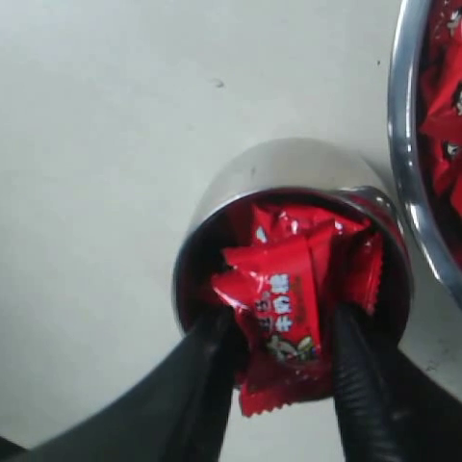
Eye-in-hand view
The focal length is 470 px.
fingers-to-red candy at (281, 313) vertical offset, gripper frame:
up 0.7 cm
the red candy at (281, 313) lateral displacement from the fingertips:
left 0.1 cm
